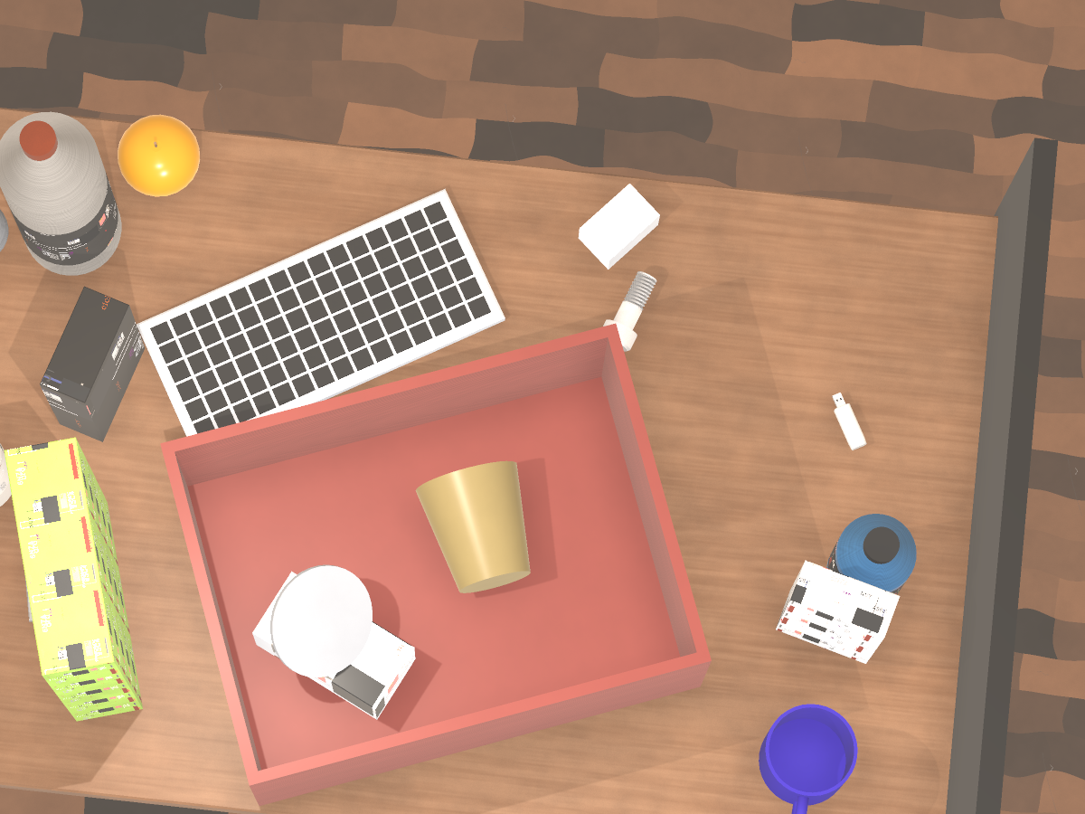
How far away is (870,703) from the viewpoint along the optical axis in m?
3.666

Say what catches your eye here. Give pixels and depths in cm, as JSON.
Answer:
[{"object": "box", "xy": [93, 364], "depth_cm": 353.0}]

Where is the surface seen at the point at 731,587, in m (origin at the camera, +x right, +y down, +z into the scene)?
(0.166, 0.159, 3.684)

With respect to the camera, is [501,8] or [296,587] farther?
[501,8]

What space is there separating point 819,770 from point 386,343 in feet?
1.760

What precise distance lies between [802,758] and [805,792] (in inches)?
3.45

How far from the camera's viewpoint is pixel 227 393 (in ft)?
12.113

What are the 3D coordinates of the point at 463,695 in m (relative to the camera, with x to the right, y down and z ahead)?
(-0.069, 0.253, 3.658)

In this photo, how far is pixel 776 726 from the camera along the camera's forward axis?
3612 millimetres

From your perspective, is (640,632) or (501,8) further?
(501,8)

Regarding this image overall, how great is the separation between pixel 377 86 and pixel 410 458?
937mm

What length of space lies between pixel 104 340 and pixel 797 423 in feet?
2.060

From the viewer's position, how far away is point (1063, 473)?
14.686ft

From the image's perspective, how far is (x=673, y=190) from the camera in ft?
12.313

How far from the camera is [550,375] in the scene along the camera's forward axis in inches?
143.60

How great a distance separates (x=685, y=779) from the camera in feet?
11.976

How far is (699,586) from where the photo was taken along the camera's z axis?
12.085 feet
